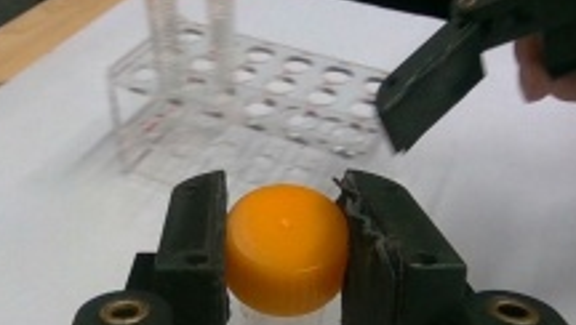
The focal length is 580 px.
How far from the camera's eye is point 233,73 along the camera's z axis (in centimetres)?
33.2

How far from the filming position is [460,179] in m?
0.38

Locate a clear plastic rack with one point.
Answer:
(252, 115)

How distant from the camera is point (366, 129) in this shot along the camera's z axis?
295mm

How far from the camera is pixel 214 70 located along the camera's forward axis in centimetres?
33.1

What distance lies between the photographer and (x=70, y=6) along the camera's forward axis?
0.57 metres

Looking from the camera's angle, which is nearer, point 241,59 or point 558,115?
point 241,59

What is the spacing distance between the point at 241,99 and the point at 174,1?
66mm

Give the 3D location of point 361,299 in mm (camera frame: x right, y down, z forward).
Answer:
(11, 20, 85)

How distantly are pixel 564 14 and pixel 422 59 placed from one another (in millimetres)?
43

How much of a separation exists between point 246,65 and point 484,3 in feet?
0.57

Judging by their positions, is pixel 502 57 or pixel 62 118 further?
pixel 502 57

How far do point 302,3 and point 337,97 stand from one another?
260 mm

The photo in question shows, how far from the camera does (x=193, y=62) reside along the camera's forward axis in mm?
342

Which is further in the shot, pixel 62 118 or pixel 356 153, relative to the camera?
pixel 62 118

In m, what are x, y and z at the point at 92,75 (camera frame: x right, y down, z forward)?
(-0.154, -0.068, 0.447)

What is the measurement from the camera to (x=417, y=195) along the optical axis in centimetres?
36.3

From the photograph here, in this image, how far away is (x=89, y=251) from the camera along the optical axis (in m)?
0.31
